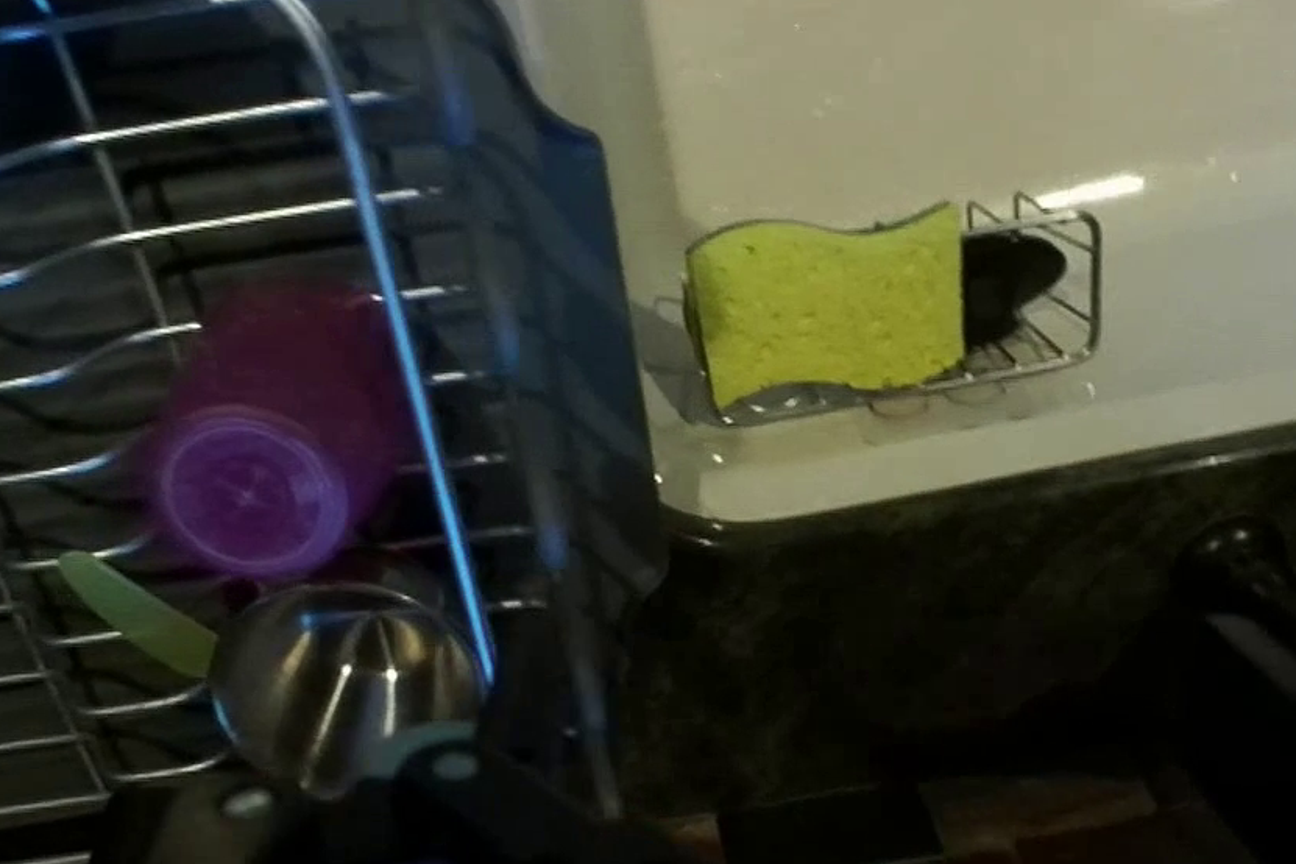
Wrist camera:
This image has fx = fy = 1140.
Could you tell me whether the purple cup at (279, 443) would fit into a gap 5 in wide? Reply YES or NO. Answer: YES
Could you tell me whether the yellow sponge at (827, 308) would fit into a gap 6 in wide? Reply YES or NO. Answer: YES
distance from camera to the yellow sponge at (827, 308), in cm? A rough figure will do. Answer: Roughly 49 cm from the viewpoint.
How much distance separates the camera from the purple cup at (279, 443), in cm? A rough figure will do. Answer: Maybe 30 cm.
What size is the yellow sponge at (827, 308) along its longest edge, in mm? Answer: About 117 mm, I think.
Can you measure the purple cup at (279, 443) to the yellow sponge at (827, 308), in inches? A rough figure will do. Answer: Approximately 11 in.
